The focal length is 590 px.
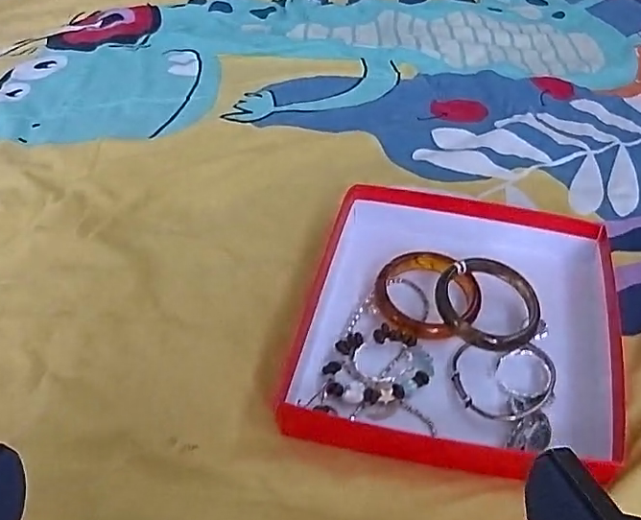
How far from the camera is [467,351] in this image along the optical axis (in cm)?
39.1

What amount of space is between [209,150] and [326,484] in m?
0.368

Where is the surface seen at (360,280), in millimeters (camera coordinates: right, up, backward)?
(30, -15, -439)

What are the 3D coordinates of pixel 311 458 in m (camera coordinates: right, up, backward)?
(-0.004, -0.115, -0.331)

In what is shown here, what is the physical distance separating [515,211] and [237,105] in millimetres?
345

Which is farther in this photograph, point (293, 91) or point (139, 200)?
point (293, 91)

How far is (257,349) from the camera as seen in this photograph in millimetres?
395

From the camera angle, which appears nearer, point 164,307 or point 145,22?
point 164,307

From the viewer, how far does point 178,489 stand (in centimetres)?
31.5

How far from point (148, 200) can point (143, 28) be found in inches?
18.68

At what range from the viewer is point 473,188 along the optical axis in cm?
51.4

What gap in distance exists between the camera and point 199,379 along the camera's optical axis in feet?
1.234

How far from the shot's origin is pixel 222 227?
19.36 inches

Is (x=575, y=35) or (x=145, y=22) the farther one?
(x=145, y=22)

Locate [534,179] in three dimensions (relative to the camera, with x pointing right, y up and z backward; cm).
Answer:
(19.8, 7.4, -51.8)

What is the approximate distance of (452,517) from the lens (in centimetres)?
30.0

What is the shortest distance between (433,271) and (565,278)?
0.106m

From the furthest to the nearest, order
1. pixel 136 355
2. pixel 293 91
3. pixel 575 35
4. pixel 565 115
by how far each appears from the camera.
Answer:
pixel 575 35 → pixel 293 91 → pixel 565 115 → pixel 136 355

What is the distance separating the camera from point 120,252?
0.474 m

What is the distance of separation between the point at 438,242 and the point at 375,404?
15.7 centimetres

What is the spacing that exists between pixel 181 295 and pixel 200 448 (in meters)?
0.137

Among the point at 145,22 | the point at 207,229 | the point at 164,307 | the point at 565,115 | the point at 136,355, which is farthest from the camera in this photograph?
the point at 145,22

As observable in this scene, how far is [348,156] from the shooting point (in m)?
0.549
